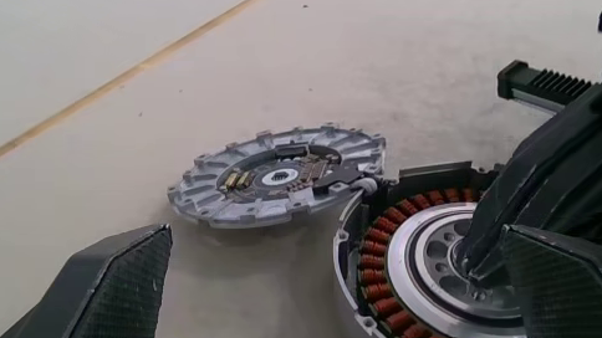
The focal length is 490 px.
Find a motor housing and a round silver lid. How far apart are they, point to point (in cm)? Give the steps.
Motor housing: pixel (443, 328), depth: about 13.4 cm
Round silver lid: pixel (275, 167), depth: about 21.8 cm
Difference in the image plane: about 7.0 cm
Depth difference = 21.8 - 13.4 = 8.4 cm
Distance = sqrt(difference in the image plane^2 + depth difference^2) = sqrt(7.0^2 + 8.4^2) = 10.9 cm
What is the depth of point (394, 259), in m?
0.154
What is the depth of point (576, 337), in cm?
7.6
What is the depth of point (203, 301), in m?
0.175
